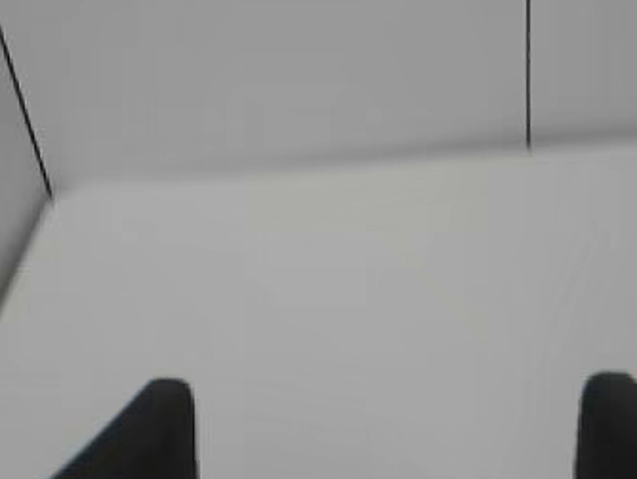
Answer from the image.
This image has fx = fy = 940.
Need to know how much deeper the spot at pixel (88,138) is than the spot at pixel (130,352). 16.2 cm.
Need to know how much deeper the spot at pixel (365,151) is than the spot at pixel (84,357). 13.6 cm.
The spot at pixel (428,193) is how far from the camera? 63.6 cm.
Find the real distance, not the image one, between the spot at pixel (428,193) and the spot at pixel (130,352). 22.1 cm.
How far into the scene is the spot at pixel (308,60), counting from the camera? 67.1 cm.
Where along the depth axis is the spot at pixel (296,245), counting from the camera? 61.0 cm.
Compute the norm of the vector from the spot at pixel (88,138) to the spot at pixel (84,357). 22.0 cm.
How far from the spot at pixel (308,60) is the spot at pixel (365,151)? 8.0 cm.
